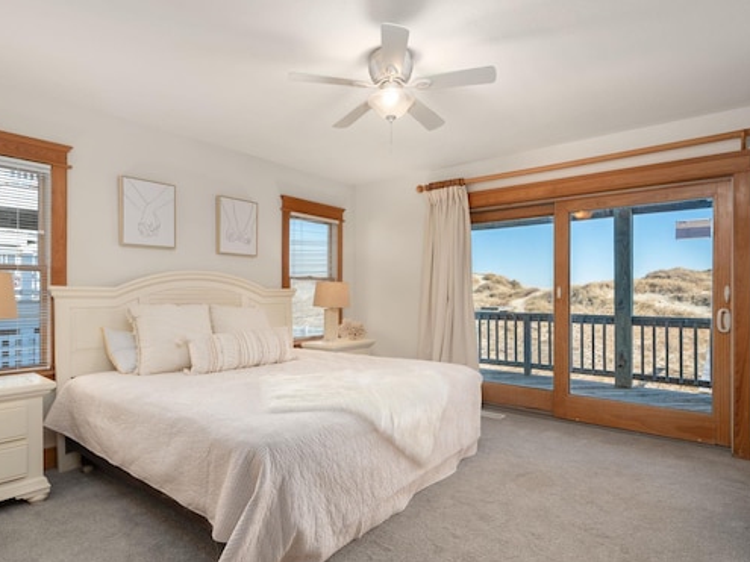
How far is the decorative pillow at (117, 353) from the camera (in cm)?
292.2
